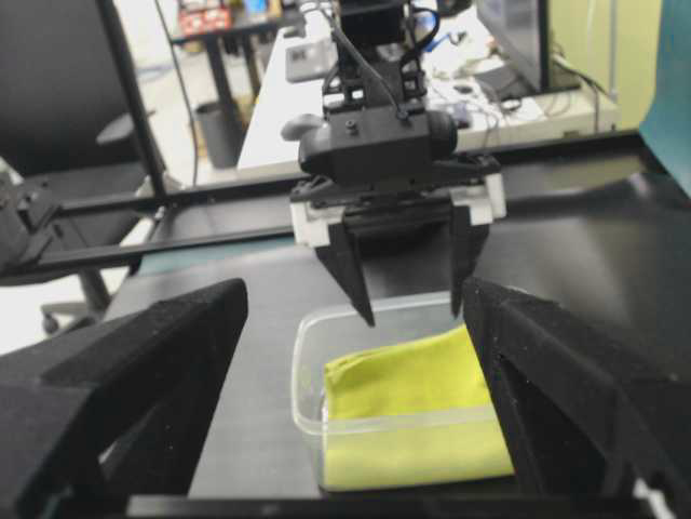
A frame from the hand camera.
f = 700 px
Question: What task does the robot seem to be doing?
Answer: Handling a cloth in a container.

Question: What is the distance between the surface at 432,261 and the towel seen at 417,390, measured point to point? A rough figure will do.
Answer: 245 mm

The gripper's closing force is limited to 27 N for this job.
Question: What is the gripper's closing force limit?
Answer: The closing force limit is 27 N.

Question: Is the surface at 395,418 further away from the camera than the surface at 273,332? (yes/no)
Answer: no

Question: The towel seen at 417,390 is how far from the camera? A rough figure will do.
Answer: 499 mm

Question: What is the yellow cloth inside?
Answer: The yellow cloth is in a clear plastic container.

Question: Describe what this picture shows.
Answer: A black robot arm with a two-fingered gripper reaches over a clear container with a yellow cloth in it on a dark table, with the dark fingers of another gripper in the foreground and a desk with a monitor behind.

